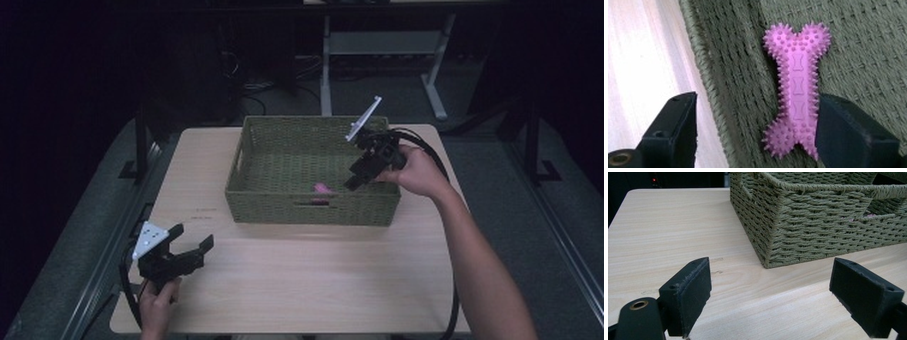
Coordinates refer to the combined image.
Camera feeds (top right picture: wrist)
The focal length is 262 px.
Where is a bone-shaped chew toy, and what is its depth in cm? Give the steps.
Location: (797, 90)
Endpoints: (796, 33), (796, 143)
Size in the image = 143 − 33 = 110 px
Actual size ≈ 9.4 cm
Distance from the camera = focal length × actual size / size in the image = 262 × 9.4 / 110 = 22.4 cm
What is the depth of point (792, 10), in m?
0.259
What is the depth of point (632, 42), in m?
0.280
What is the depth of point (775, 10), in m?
0.262
